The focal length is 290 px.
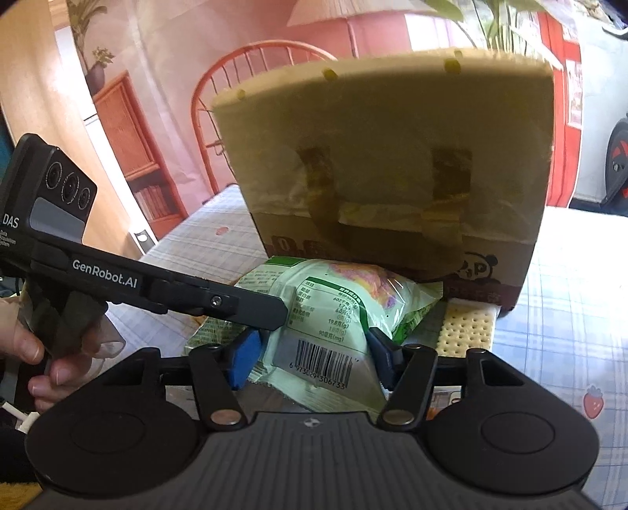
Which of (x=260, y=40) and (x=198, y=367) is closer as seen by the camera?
(x=198, y=367)

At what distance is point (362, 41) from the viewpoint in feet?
1.38

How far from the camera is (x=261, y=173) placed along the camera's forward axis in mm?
277

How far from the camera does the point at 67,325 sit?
0.13 metres

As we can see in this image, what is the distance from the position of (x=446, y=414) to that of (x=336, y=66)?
0.21 metres

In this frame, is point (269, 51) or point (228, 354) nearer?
point (228, 354)

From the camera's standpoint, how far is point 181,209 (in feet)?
2.55

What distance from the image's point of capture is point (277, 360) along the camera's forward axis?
135 mm

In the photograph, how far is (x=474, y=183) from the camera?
0.18 metres

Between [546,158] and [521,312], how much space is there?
0.15 m

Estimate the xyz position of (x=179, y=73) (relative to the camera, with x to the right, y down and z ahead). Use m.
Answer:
(-0.302, -0.432, 0.521)

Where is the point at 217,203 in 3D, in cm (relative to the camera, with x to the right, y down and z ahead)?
(-20.5, -12.8, 61.0)

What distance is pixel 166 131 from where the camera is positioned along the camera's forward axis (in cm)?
62.6

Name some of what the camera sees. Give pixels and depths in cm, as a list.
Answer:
- red chair [197, 108]: 57.6 cm
- box [392, 177]: 20.8 cm
- cracker pack [466, 330]: 21.4 cm

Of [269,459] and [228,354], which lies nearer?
[269,459]

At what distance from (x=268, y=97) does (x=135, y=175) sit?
720mm

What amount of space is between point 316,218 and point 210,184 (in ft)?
1.80

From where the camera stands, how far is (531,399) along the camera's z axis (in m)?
0.05
